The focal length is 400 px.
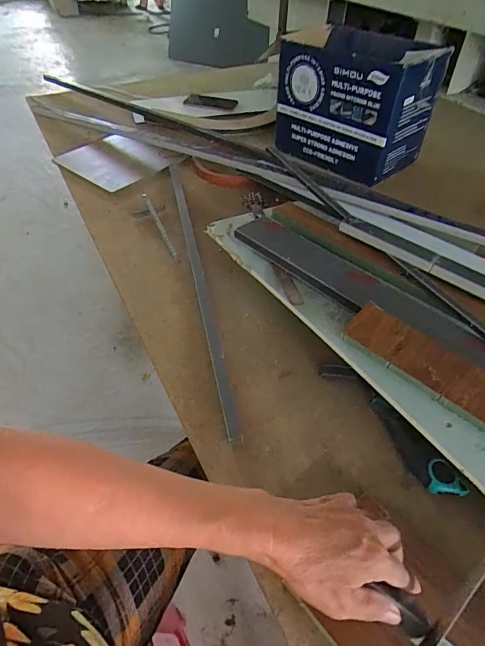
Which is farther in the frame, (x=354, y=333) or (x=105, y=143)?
(x=105, y=143)

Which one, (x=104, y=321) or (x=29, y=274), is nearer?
(x=104, y=321)

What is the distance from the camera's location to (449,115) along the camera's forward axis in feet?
3.36

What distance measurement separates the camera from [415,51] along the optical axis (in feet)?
2.50

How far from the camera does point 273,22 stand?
4.916ft

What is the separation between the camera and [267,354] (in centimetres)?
57.2

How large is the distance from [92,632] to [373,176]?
0.84 meters

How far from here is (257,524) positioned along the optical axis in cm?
29.0

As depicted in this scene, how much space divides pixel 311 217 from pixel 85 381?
87.6cm

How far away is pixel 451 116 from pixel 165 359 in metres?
0.97

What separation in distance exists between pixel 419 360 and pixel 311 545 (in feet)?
0.85

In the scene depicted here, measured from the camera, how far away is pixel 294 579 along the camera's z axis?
0.944 ft

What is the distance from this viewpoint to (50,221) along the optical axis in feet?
5.42

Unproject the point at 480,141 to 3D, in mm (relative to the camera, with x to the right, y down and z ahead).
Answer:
(552, -420, 936)

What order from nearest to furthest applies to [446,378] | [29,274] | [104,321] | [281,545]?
1. [281,545]
2. [446,378]
3. [104,321]
4. [29,274]

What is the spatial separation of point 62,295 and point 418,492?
1327 mm

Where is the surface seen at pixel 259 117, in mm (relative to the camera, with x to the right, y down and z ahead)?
(43, -525, 1033)

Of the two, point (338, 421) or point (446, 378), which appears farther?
point (338, 421)

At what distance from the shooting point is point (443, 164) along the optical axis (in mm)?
900

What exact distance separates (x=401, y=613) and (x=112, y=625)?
278 mm

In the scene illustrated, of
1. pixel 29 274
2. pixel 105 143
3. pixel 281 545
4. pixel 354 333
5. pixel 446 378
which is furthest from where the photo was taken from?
pixel 29 274

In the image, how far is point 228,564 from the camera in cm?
88.6

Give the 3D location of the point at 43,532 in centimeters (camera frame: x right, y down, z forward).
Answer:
(-13.8, 14.5, 28.0)
